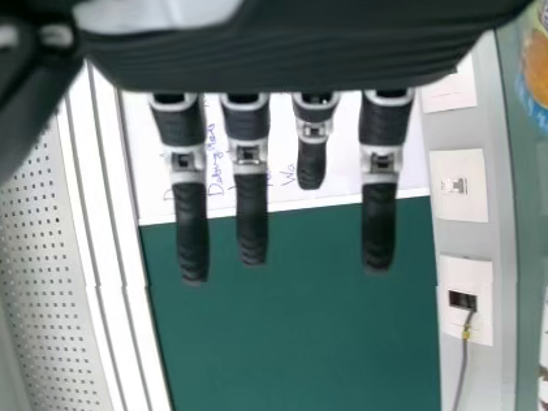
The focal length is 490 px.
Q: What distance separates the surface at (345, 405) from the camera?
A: Maybe 29.6 inches.
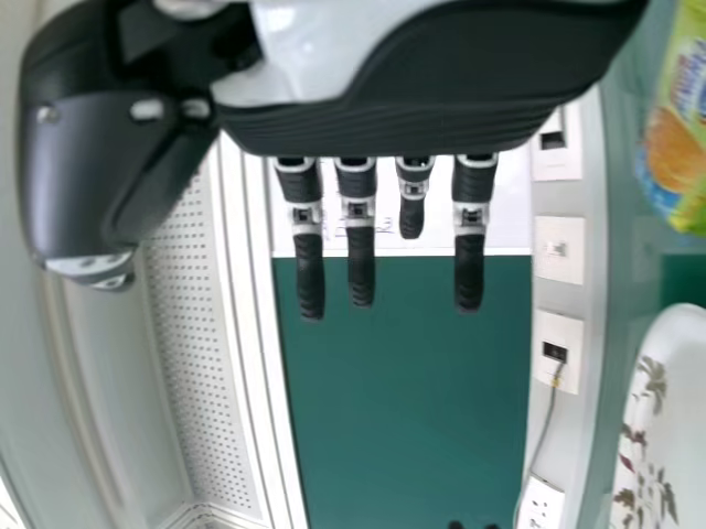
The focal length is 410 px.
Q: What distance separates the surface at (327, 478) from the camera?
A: Maybe 33.1 inches.
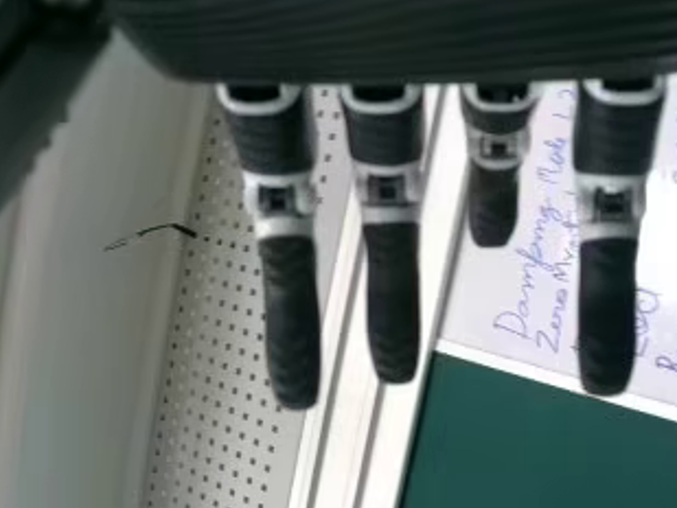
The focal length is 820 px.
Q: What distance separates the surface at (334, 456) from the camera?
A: Maybe 33.5 inches.
